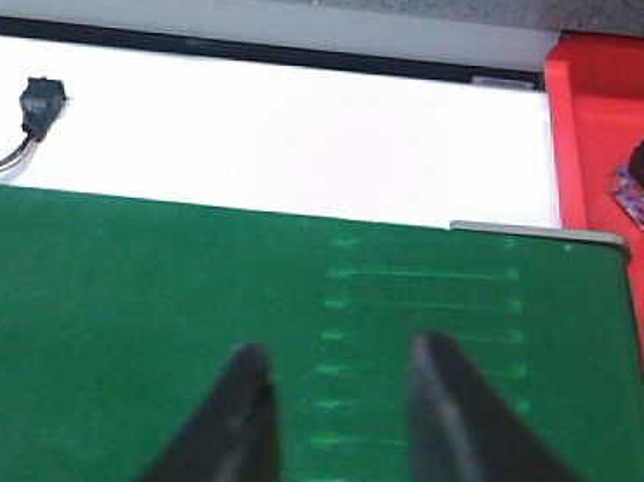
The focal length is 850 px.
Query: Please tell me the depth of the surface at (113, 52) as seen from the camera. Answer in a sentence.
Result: The surface at (113, 52) sits about 53.6 cm away.
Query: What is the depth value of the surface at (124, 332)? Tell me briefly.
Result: Somewhere near 33.7 cm.
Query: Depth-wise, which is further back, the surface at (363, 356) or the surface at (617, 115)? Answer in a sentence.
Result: That would be the surface at (617, 115).
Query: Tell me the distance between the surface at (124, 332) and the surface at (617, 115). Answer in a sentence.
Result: I'd say 33.1 cm.
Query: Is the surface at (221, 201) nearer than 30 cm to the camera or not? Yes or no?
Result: no
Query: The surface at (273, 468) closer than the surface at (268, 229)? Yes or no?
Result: yes
